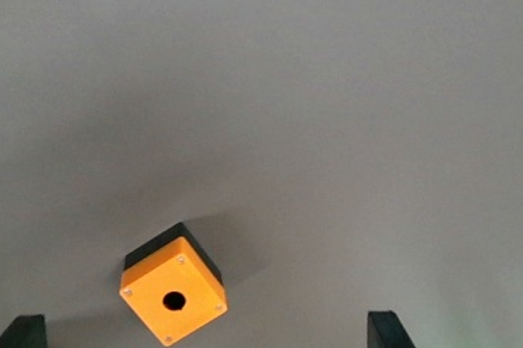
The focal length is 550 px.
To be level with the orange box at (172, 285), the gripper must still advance 12.9 in.
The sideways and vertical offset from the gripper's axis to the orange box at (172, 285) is 2.0 in to the left and 5.0 in down.
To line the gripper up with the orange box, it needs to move 2.0 in to the left.
